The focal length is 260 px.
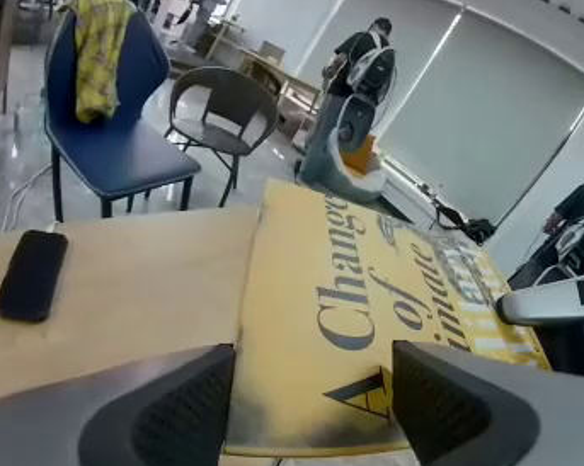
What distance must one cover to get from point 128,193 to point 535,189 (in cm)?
305.6

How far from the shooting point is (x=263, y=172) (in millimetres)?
2100

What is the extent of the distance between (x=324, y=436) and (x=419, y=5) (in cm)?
402.2

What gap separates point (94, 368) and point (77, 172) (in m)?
0.511

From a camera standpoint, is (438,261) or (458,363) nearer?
(458,363)

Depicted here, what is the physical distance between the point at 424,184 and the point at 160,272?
298.3 cm

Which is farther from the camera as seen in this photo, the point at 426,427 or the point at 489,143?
the point at 489,143

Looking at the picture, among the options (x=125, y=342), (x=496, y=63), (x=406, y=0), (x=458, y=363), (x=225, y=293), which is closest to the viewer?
(x=458, y=363)

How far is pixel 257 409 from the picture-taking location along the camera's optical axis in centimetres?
7.5

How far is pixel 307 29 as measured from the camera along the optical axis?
3.322 meters

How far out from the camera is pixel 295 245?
11.6 cm

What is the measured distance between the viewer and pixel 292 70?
3604mm

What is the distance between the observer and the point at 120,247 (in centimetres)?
42.1

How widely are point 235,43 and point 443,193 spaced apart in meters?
4.027

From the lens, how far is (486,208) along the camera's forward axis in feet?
7.586

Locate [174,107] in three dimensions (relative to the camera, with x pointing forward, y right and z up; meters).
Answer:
(1.109, -0.574, 0.596)

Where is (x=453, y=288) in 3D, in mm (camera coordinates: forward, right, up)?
(125, 89, -32)

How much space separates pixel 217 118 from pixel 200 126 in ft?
0.582

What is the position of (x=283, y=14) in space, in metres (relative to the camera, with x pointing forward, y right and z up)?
(3.507, -0.206, 3.688)

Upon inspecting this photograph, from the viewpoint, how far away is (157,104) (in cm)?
220.1

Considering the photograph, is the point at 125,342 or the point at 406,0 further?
the point at 406,0

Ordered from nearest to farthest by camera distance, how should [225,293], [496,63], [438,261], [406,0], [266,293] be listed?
[266,293] → [438,261] → [225,293] → [496,63] → [406,0]

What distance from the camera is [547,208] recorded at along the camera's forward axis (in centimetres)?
178.7
